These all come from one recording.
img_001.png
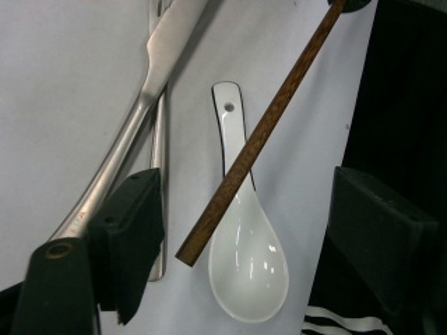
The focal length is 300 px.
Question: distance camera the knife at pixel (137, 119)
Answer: approximately 0.174 metres

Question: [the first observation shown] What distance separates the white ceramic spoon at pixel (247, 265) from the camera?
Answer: approximately 0.163 metres

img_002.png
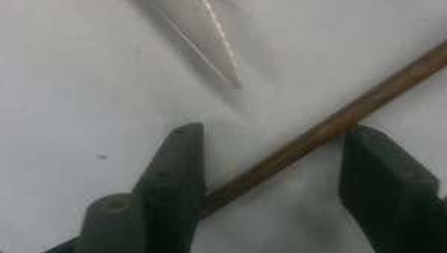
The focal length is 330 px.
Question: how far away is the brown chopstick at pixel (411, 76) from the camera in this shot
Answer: approximately 0.100 metres

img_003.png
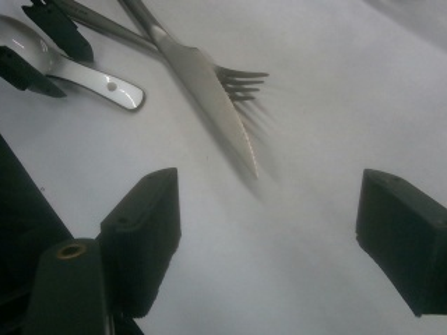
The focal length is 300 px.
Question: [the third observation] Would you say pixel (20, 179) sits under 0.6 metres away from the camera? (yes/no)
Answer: yes

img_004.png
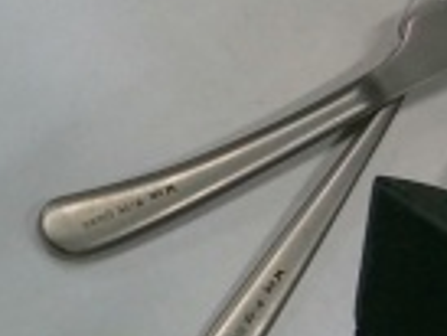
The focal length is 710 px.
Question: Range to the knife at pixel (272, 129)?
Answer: approximately 0.226 metres

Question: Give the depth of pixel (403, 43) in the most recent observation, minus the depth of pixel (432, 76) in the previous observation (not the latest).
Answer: 0.067 metres

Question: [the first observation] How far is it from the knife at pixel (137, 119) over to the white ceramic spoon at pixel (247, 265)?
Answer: approximately 0.103 metres

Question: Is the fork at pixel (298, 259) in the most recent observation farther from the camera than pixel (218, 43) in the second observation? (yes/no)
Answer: yes

